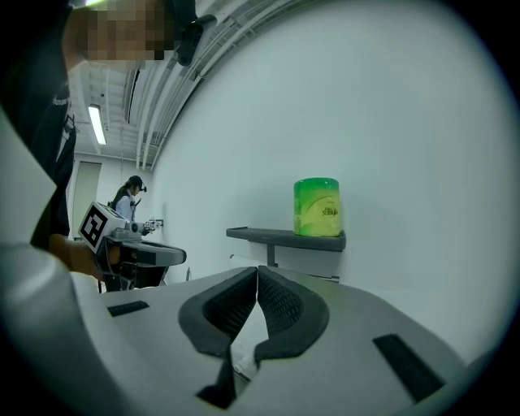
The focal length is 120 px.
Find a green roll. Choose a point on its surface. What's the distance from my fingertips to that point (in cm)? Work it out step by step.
Where the fingertips would meet: pixel (250, 262), depth ≈ 10.7 cm
Green roll: pixel (317, 195), depth ≈ 21.0 cm
Forward = object depth - fingertip depth = 21.0 - 10.7 = 10.3 cm
Right of the fingertips ≈ 11.5 cm
Down from the fingertips ≈ -7.1 cm
Distance = √(forward² + right² + down²) = √(10.3² + 11.5² + (-7.1)²) = 17.0 cm
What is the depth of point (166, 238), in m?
1.377
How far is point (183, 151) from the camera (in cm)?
106.6
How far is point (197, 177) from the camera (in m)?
0.758
